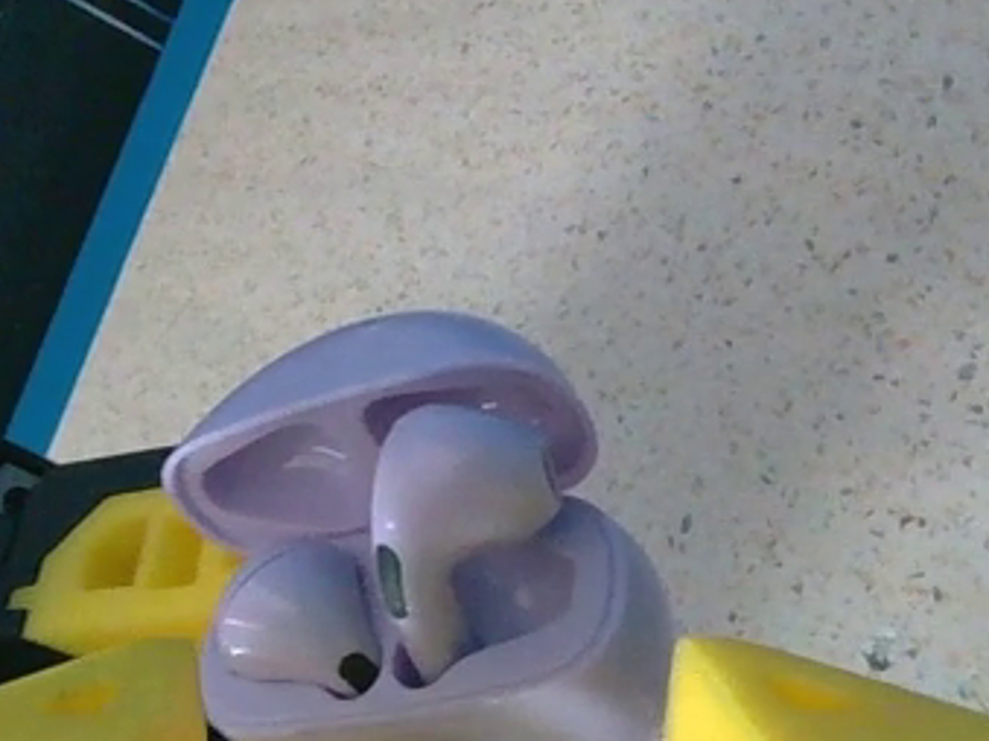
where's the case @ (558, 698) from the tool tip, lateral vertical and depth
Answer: Looks like 0.4 inches right, 0.3 inches down and 0.3 inches forward.
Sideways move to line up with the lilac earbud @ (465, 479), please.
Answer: Close to 0.1 inches right.
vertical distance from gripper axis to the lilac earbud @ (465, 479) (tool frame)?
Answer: 0.4 inches up in the tool frame.
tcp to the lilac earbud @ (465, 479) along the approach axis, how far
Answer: Estimated 0.5 inches.
